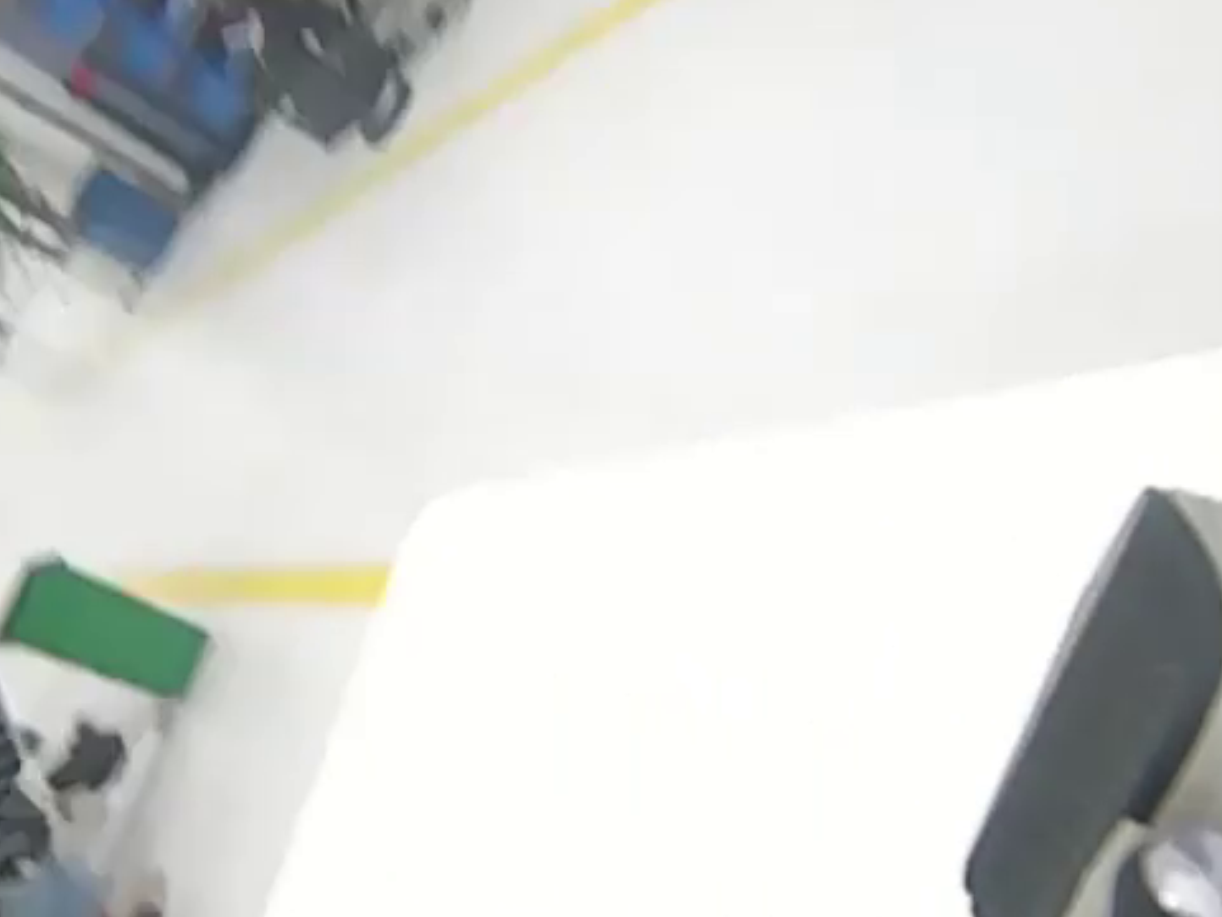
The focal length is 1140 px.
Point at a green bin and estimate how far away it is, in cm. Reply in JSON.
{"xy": [72, 618], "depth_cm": 278.2}
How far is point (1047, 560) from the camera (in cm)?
41.5
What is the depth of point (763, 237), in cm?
187.8
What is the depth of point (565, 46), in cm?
290.6
